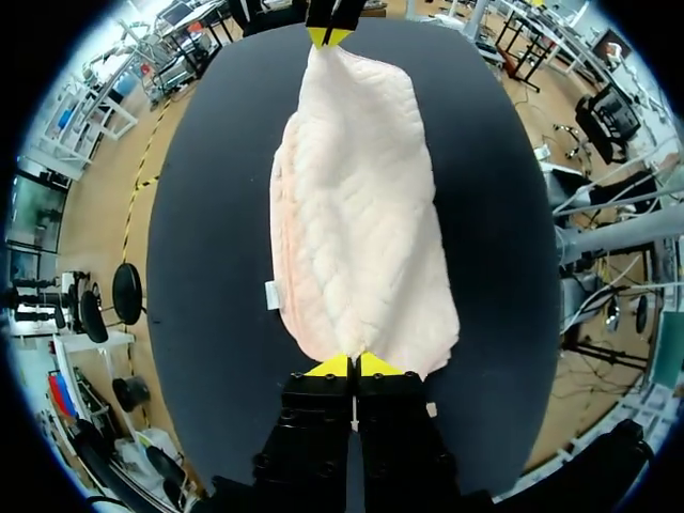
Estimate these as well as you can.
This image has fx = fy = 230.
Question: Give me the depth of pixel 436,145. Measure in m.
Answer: 0.263 meters.

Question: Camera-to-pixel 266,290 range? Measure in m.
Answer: 0.248 meters.

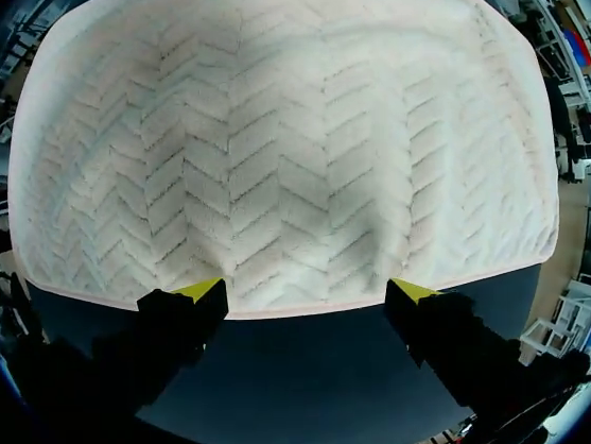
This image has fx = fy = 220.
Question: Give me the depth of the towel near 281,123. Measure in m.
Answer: 0.108 meters.

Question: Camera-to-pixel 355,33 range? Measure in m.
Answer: 0.100 meters.

